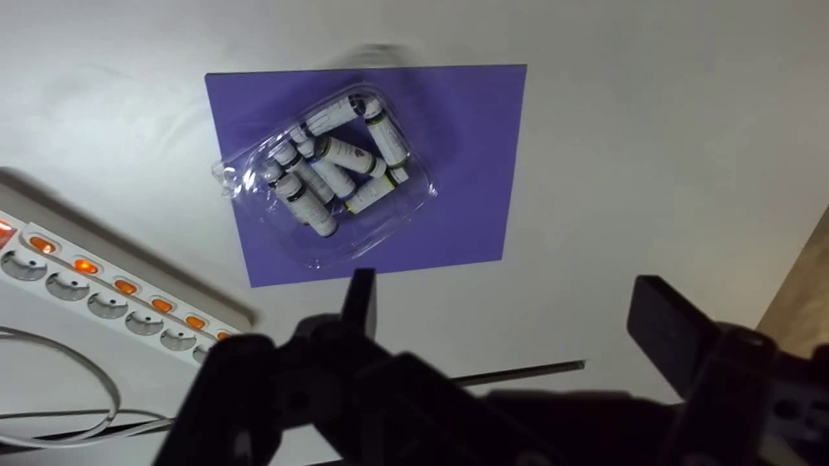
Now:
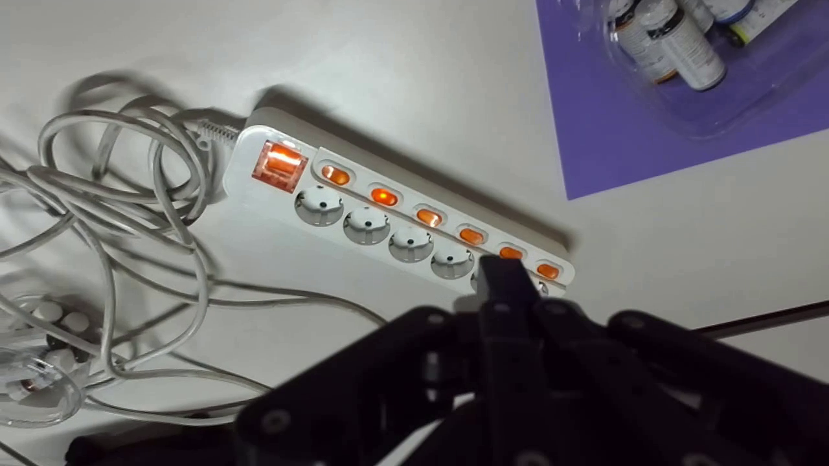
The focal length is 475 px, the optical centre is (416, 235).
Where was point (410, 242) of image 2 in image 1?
[113, 302]
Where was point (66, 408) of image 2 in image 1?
out of view
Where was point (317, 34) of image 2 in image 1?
[46, 141]
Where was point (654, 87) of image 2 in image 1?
[303, 226]
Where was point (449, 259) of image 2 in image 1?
[147, 319]
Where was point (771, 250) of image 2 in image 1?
[401, 340]
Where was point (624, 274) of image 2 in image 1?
hidden
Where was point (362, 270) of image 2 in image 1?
[70, 318]
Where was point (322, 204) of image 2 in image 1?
[32, 262]
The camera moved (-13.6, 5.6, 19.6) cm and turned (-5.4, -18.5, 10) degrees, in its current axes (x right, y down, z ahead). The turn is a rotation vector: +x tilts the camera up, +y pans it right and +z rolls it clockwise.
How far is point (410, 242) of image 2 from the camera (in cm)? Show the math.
Match in image 1: (113, 302)
Lens distortion: small
Corrected for the turn = (113, 302) rotated by (5.4, 18.5, -10) degrees = (309, 283)
Shift in x = 309 - 410 = -101 px
Pixels from centre = 309 - 416 = -107 px
Depth = (focal length · move right - pixels from centre · move ahead) / shift = (475 · (-13.6) - (-107) · 19.6) / (-101) = (-6460 - (-2097.2)) / (-101) = -4362.8 / (-101) = 43.2 cm
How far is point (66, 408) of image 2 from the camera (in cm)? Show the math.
Match in image 1: out of view, so can't triangulate
Estimated depth ≈ 49.6 cm
